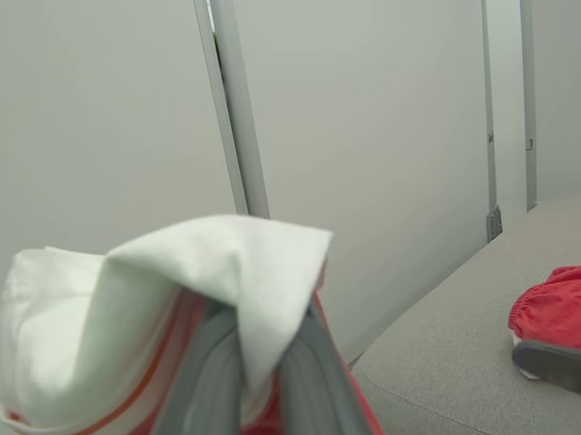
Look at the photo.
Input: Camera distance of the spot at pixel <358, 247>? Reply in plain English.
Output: The distance from the camera to the spot at pixel <358, 247> is 94.1 cm.
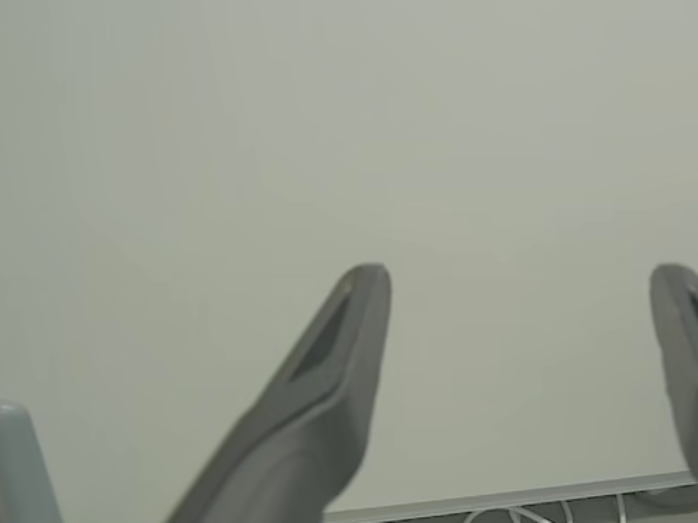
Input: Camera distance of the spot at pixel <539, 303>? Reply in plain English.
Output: The distance from the camera to the spot at pixel <539, 303> is 65.9 cm.
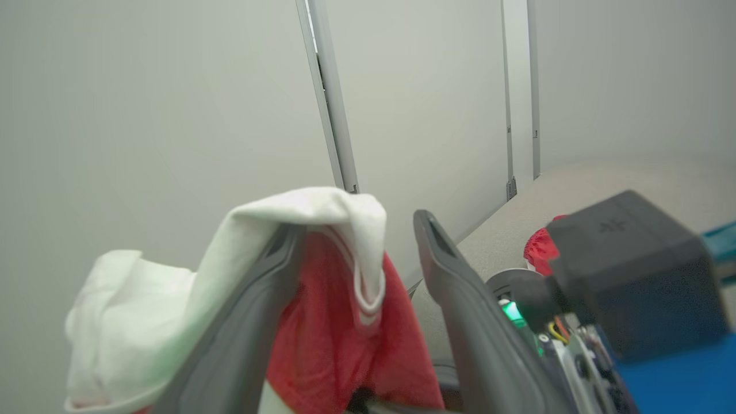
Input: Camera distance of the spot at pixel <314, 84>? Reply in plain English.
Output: The distance from the camera to the spot at pixel <314, 84> is 63.0 cm.
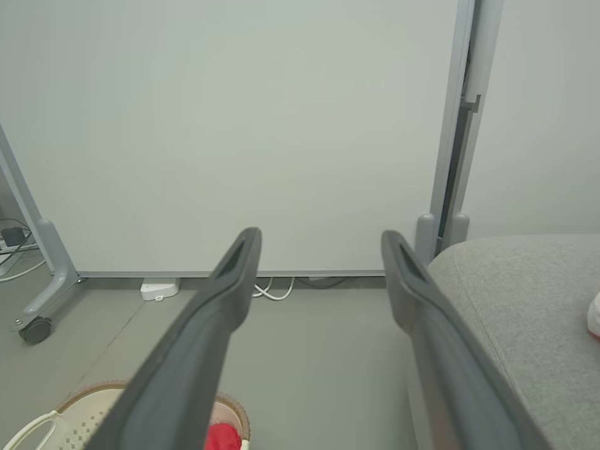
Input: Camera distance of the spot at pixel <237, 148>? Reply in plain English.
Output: The distance from the camera to the spot at pixel <237, 148> is 66.0 cm.
